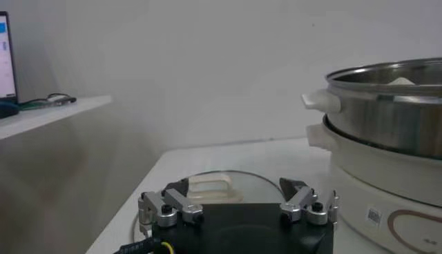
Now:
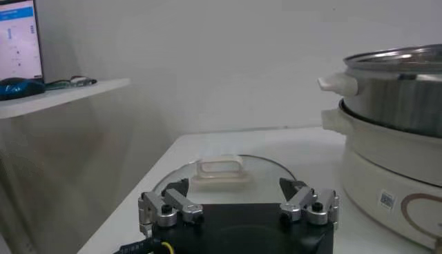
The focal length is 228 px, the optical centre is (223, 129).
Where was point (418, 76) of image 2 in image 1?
[395, 97]
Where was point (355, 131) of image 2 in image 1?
[339, 148]
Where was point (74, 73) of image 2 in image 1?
[50, 91]
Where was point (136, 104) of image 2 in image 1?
[118, 121]
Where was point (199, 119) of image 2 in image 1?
[184, 134]
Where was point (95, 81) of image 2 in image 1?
[74, 99]
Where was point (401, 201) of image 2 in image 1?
[387, 217]
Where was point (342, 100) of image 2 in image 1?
[326, 115]
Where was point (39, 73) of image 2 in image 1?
[12, 92]
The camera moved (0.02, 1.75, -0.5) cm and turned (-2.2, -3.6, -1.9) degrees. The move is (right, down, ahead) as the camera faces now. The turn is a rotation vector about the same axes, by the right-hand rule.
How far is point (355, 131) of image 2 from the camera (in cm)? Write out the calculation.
Same point in image 1: (339, 148)
Lens distortion: small
Corrected for the turn = (339, 148) rotated by (2.2, 3.6, 1.9) degrees = (357, 144)
Parallax in y = 144 − 131 = 13 px
Pixels from centre = 144 − 129 = 15 px
Depth = (focal length × move down − pixels from centre × move ahead) / parallax = (228 × 1.75 − 15 × (-0.5)) / 13 = (399 − (-7.5)) / 13 = 406.5 / 13 = 31.3 cm
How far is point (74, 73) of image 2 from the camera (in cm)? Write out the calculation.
Same point in image 1: (50, 91)
Lens distortion: small
Corrected for the turn = (50, 91) rotated by (2.2, 3.6, 1.9) degrees = (72, 79)
Parallax in y = 79 − 73 = 6 px, too small to triangulate
Estimated depth ≈ 76.6 cm
